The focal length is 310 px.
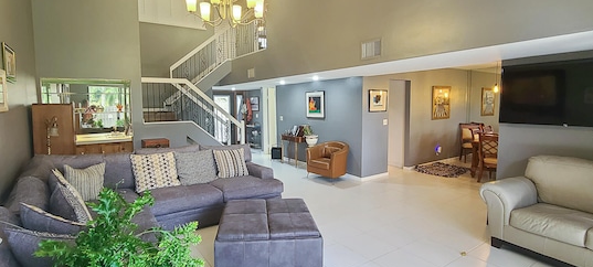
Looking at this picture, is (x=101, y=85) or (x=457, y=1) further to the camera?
(x=101, y=85)

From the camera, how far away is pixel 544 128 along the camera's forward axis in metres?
3.81

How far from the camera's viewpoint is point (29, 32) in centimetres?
412

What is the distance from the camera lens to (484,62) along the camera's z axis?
174 inches

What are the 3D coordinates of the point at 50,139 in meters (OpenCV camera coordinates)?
(-3.39, 0.08, 3.97)

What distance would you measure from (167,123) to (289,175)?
2.69m

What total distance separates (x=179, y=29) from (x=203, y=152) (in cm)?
549

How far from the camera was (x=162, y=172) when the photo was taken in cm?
371

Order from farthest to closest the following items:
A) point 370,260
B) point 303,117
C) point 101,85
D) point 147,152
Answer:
point 303,117, point 101,85, point 147,152, point 370,260

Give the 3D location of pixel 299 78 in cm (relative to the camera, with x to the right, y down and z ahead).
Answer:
(5, -109, 612)

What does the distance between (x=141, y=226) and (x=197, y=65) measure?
6.22m

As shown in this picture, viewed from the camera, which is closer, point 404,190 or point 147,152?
point 147,152

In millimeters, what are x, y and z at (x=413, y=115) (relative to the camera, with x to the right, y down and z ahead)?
(2557, -405, 6978)

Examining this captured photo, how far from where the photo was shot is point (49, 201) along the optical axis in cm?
233

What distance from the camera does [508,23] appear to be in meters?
2.90

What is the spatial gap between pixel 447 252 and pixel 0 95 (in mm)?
4562

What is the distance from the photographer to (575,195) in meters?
3.31

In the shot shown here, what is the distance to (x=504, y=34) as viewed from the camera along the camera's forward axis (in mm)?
2938

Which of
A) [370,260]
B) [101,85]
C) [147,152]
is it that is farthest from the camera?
[101,85]

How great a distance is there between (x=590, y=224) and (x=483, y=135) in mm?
3332

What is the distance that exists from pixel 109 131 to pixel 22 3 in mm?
2612

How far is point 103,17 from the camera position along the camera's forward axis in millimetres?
4996

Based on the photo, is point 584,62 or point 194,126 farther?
point 194,126
